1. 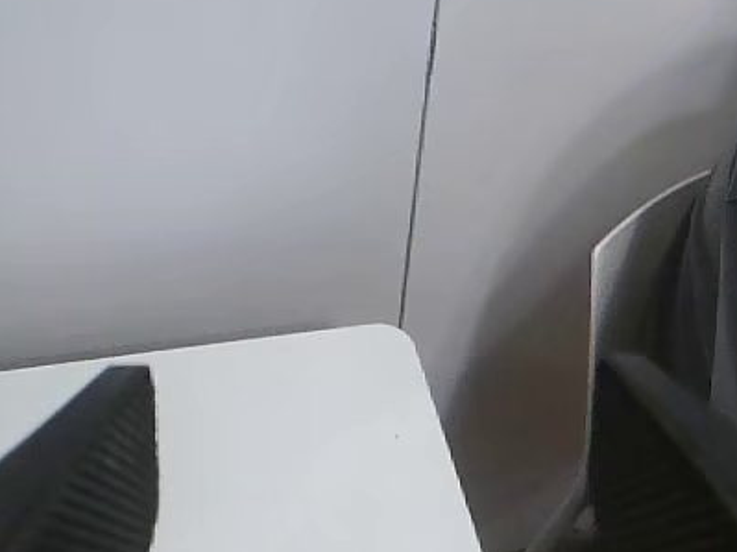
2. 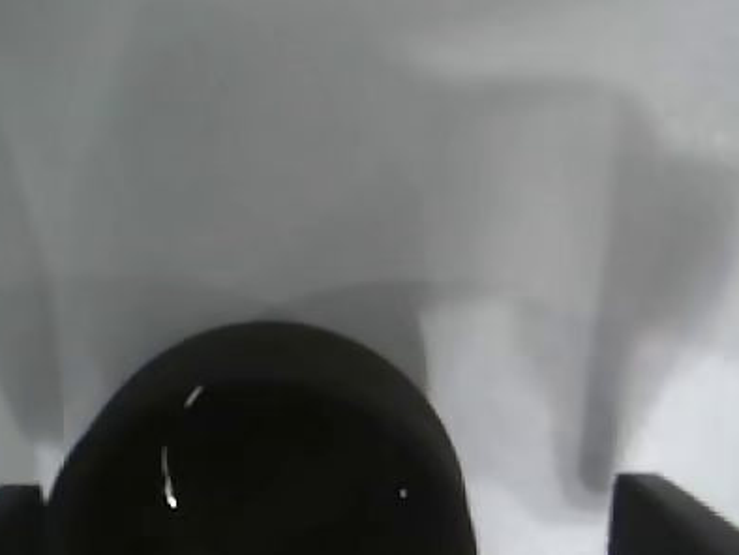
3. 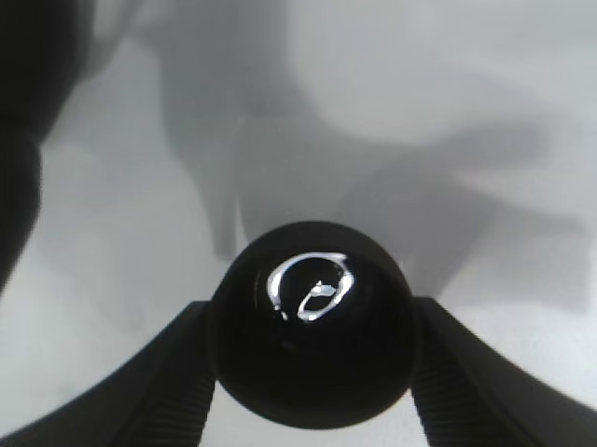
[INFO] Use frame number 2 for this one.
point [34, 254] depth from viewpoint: 5.2in
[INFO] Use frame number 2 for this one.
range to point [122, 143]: 5.0in
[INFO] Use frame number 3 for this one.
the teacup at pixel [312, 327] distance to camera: 5.2in
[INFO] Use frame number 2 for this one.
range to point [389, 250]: 5.2in
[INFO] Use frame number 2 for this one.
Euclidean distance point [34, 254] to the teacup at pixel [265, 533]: 2.0in
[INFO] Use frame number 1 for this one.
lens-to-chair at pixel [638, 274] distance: 24.2in
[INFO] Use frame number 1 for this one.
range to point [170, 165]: 25.4in
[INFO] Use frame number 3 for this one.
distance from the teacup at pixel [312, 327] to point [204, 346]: 1.6in
